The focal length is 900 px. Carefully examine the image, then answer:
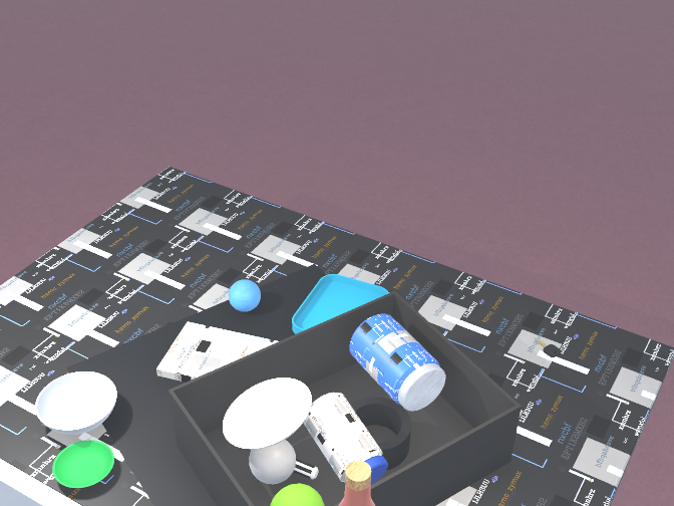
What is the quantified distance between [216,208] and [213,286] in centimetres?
25.2

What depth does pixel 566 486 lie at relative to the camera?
1294mm

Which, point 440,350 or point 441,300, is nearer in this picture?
point 440,350

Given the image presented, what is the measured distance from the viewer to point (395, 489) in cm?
117.7

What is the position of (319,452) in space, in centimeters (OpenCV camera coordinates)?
(-2.6, 29.7, 133.7)

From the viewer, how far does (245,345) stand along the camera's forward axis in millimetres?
1499

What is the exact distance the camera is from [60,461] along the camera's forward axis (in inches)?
51.70

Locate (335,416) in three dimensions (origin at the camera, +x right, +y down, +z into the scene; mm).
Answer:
(-2, 226, 1242)

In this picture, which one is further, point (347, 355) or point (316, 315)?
point (316, 315)

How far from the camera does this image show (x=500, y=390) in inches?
50.34

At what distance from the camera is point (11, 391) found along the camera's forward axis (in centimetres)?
144.0

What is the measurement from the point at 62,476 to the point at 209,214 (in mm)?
680

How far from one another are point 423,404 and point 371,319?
15.1cm

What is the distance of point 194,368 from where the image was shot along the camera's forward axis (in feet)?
4.78

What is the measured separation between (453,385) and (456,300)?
0.874 ft

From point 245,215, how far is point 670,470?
1.16 m

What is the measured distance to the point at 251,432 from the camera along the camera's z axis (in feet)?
4.18

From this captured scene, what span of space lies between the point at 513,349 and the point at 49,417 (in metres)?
0.76

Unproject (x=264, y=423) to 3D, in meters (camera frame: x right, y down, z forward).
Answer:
(-0.104, 0.243, 1.281)

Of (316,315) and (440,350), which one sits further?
(316,315)

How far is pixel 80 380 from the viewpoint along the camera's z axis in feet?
4.66
